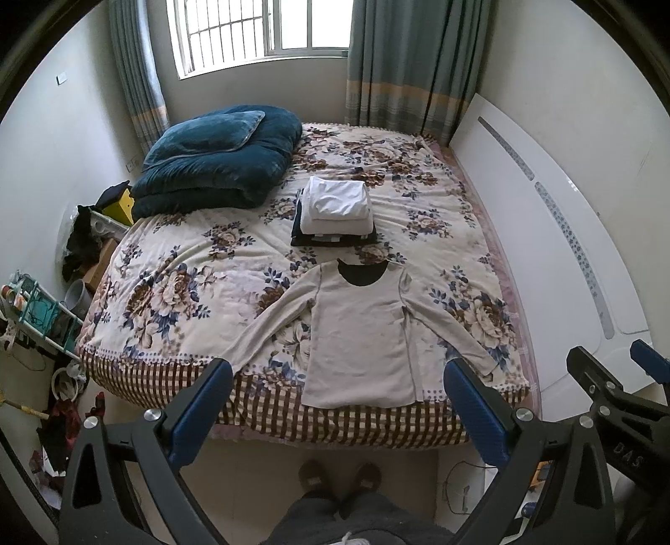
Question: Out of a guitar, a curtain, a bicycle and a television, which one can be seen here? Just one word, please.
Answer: Curtain

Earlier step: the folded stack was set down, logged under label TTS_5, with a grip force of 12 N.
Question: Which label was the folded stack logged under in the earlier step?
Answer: The folded stack was logged under label TTS_5.

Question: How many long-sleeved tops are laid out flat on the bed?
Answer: There is one long-sleeved top laid out flat on the bed.

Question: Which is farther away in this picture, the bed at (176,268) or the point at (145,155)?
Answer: The point at (145,155), it's more distant.

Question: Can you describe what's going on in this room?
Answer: A light long-sleeved top is spread out on a bed with a floral cover, with a stack of folded clothes behind it and a folded blue quilt near the window. Dark robotic grippers with blue pads reach in from the bottom of the view, and someone's legs and feet can be seen on the floor below the bed.

